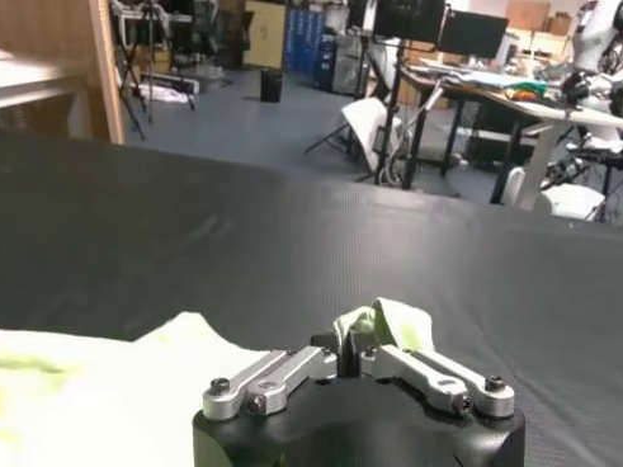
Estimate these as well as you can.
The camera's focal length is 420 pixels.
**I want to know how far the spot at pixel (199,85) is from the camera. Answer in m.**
approx. 5.097 m

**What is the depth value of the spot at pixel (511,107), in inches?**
approx. 52.7 in

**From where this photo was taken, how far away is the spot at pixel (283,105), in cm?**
approx. 482.4 cm

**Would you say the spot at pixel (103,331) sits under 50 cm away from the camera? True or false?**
true

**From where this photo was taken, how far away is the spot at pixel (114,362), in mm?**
approx. 211 mm

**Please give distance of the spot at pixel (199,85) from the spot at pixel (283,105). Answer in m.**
approx. 1.111 m

